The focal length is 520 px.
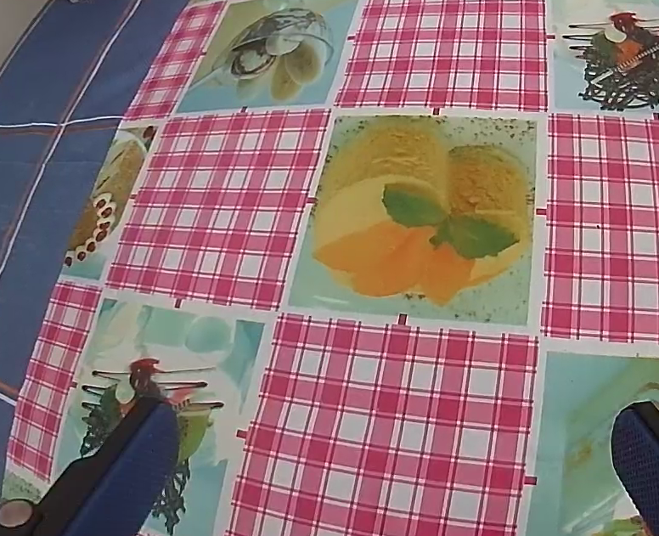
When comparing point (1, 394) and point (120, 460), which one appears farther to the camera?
point (1, 394)

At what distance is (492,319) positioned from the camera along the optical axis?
217mm

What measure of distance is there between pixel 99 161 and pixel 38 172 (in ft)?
0.242

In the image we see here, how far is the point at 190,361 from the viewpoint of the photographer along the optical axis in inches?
10.09

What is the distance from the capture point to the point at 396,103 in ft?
0.923

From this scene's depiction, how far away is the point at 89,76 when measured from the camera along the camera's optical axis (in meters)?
0.403

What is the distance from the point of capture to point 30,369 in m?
0.290

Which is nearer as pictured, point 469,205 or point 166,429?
point 166,429

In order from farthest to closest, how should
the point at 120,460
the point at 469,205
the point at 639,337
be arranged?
the point at 469,205 > the point at 639,337 > the point at 120,460

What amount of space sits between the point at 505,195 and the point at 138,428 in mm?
202

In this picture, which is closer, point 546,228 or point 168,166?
point 546,228

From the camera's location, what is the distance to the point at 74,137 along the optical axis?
1.216 ft

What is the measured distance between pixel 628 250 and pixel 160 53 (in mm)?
359

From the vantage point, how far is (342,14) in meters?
0.328

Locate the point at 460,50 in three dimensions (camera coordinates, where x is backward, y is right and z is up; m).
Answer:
(-0.285, 0.076, 0.130)

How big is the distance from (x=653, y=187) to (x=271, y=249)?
0.195 meters

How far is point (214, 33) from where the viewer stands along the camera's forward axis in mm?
364

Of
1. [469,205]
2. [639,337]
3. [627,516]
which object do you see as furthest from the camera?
[469,205]

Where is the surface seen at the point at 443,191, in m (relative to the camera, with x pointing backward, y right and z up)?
(-0.251, 0.056, 0.038)

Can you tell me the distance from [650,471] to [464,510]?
0.122 meters

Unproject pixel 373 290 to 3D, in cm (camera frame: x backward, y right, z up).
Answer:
(-24.1, 2.0, -1.1)

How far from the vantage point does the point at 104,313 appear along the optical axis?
0.945ft

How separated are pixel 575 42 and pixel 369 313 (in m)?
0.200
